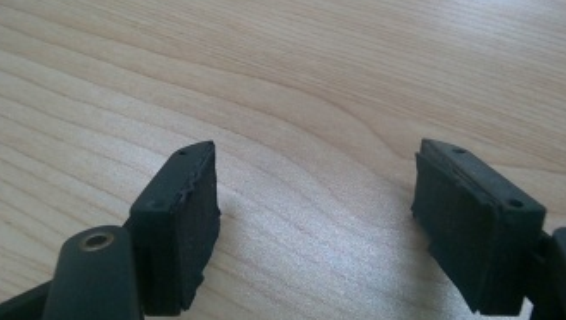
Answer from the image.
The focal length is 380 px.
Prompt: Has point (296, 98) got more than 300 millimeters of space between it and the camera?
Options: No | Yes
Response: No

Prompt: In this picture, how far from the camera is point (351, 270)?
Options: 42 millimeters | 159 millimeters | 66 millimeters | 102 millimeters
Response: 102 millimeters

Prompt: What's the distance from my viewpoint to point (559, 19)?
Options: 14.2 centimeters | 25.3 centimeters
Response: 14.2 centimeters

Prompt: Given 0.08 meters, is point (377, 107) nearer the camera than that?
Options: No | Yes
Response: No

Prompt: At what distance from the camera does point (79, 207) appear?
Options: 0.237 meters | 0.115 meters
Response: 0.115 meters

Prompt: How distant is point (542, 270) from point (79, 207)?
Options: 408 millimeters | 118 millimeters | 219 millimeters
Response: 118 millimeters

